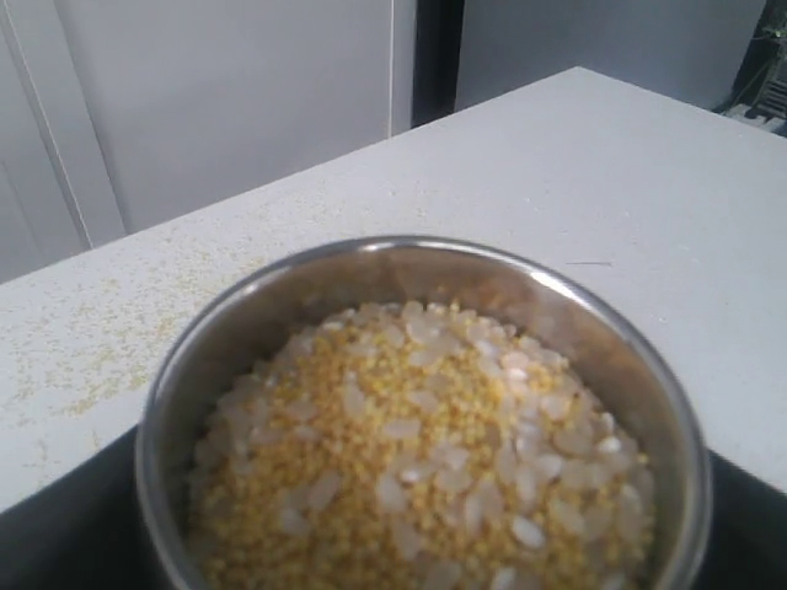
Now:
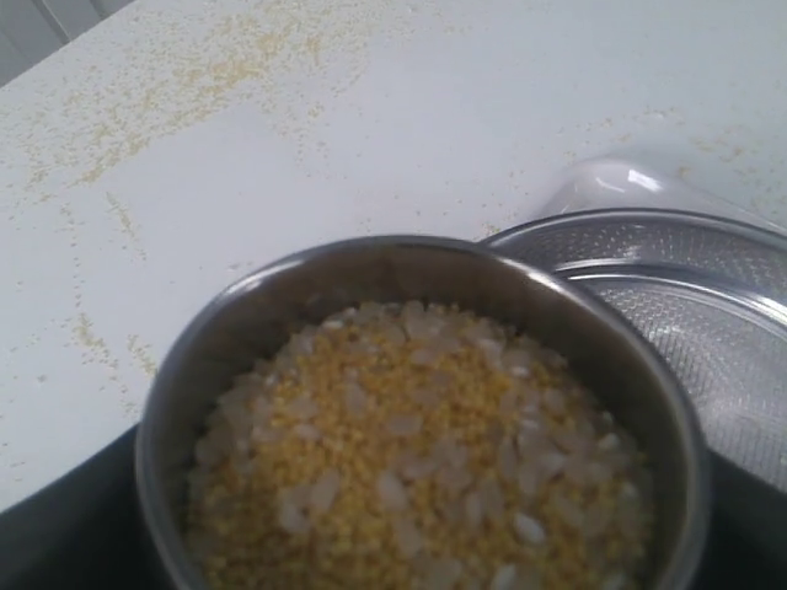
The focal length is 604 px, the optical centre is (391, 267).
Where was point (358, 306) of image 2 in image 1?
moved
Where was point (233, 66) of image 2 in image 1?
hidden
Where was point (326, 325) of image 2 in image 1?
moved
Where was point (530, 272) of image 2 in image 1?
moved
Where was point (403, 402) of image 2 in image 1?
moved
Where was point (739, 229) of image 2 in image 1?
out of view
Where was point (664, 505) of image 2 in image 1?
on the gripper
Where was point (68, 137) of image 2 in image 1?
[67, 354]
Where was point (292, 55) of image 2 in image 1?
hidden
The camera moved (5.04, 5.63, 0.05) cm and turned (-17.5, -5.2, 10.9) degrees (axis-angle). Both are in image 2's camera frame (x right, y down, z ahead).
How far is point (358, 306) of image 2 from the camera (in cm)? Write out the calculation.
In image 1: it moved, so can't triangulate
Estimated depth ≈ 10.9 cm
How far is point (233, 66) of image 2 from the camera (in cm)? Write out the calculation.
In image 1: hidden, so can't triangulate
Estimated depth ≈ 42.7 cm
